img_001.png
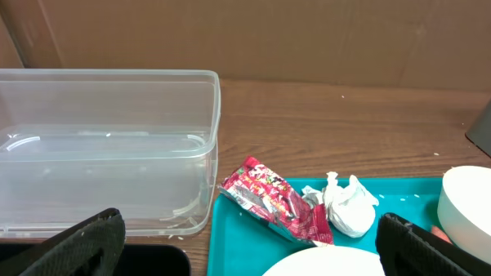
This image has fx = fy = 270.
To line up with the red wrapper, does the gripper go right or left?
Right
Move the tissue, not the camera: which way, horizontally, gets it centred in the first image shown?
Left
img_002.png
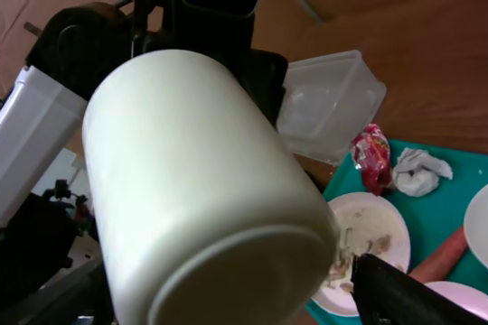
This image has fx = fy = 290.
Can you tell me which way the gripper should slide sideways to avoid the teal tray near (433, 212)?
Left
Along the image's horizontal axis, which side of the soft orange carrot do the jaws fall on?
Left
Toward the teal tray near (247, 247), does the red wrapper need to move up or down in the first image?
Down
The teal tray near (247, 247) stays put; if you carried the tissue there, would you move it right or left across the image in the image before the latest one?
Left
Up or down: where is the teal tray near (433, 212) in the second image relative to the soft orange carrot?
Up
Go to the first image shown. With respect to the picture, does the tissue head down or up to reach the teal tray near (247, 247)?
Down
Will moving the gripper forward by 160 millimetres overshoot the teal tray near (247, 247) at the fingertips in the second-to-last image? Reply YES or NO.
YES
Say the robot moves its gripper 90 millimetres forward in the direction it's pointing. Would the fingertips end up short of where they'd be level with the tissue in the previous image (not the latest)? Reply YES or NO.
YES
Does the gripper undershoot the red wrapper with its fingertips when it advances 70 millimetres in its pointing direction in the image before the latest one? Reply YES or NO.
YES
